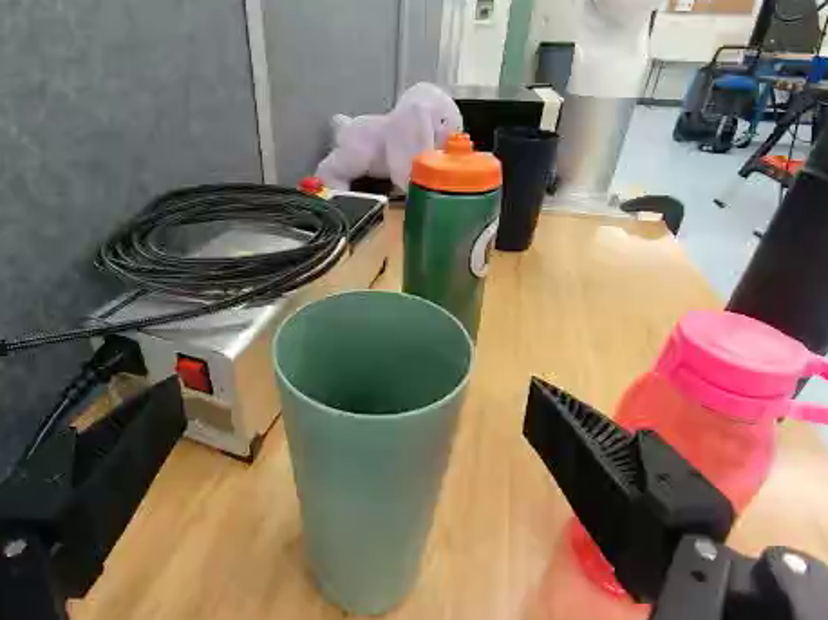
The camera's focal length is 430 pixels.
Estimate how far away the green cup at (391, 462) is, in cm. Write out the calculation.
True size: about 16.1 cm
Opposite edges: (362, 292), (412, 584)
Size in the image = sqrt((412 - 362)^2 + (584 - 292)^2) = 296 px
Depth = focal length * true size / size in the image = 430 * 16.1 / 296 = 23.4 cm
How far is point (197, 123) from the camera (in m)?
0.51
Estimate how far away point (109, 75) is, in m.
0.39
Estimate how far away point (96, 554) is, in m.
0.12
